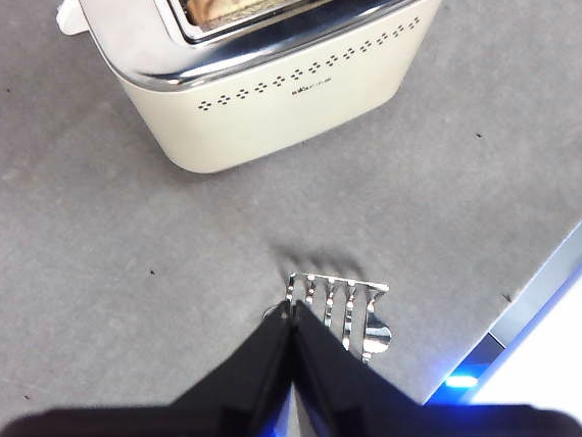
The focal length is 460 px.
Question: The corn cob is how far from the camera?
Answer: No corn cob in view, so I can't say.

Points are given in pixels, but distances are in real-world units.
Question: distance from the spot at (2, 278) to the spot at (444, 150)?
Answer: approximately 44.2 cm

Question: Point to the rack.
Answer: (340, 307)

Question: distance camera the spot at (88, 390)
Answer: approximately 40.5 cm

